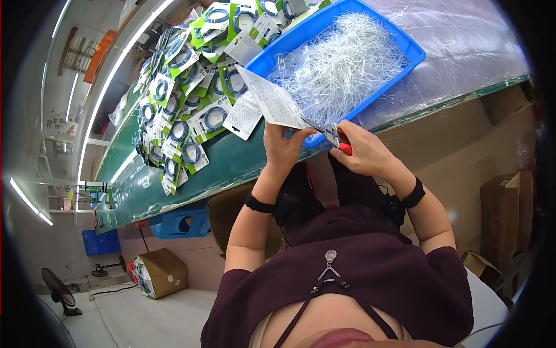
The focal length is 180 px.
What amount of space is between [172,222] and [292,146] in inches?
44.99

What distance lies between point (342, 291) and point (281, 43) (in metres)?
0.555

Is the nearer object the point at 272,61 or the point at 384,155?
the point at 384,155

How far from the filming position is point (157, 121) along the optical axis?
554 mm

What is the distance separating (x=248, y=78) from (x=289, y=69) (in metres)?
0.296

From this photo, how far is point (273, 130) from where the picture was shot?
280 mm

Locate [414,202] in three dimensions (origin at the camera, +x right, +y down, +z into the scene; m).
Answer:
(0.243, 0.056, 0.241)

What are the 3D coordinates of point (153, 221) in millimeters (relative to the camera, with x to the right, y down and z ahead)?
(-867, 357, 992)

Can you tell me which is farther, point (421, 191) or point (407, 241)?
point (407, 241)

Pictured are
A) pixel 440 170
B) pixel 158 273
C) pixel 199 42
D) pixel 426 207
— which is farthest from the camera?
pixel 158 273

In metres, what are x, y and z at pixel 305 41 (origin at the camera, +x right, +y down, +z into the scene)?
(0.086, -0.382, 0.421)

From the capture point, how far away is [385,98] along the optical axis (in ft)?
1.220

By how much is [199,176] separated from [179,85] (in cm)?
34.1

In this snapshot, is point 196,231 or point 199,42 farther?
point 196,231

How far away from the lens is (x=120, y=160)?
42.81 inches

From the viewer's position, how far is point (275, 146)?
288 mm

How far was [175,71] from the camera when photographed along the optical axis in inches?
16.74

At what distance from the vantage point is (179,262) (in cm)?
154.8

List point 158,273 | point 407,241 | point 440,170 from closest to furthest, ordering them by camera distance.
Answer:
point 407,241
point 440,170
point 158,273

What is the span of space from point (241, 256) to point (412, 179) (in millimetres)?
362

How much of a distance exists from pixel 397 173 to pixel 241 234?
327mm

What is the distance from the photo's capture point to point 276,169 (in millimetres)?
315

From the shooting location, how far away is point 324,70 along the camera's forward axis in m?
0.379
